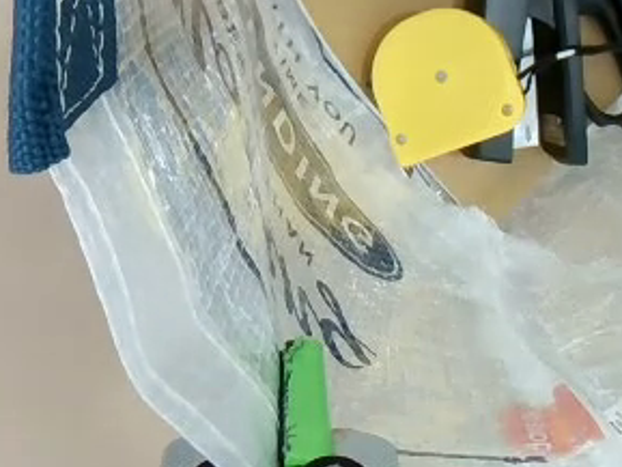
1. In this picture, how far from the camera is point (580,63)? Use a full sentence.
The depth of point (580,63) is 18.0 centimeters.
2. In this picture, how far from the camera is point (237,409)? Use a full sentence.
The depth of point (237,409) is 11.5 centimeters.
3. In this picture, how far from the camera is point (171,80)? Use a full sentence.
The depth of point (171,80) is 12.5 centimeters.
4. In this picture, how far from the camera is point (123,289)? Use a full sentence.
The depth of point (123,289) is 10.5 centimeters.
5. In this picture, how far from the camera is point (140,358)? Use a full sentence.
The depth of point (140,358) is 10.4 centimeters.
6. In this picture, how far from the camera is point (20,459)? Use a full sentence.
The depth of point (20,459) is 35.2 centimeters.
